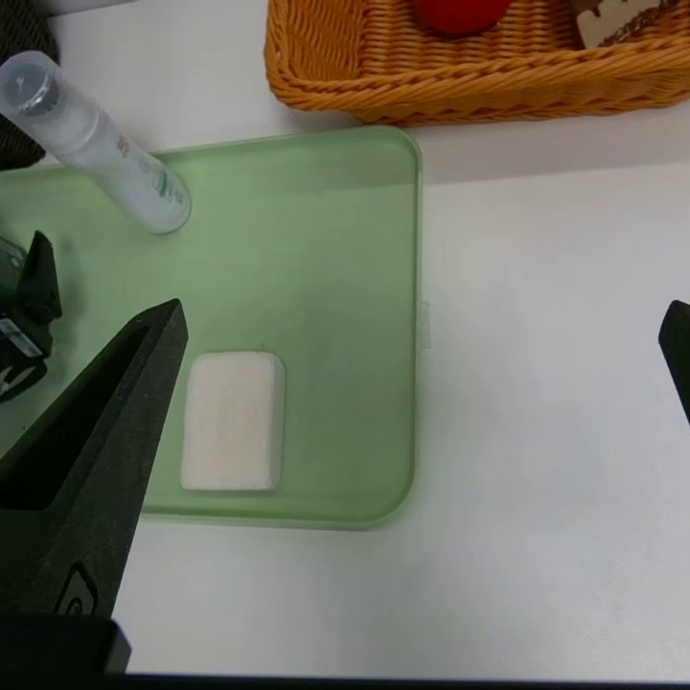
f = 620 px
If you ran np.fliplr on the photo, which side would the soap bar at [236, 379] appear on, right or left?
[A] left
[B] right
[B]
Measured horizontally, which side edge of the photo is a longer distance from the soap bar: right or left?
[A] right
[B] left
[A]
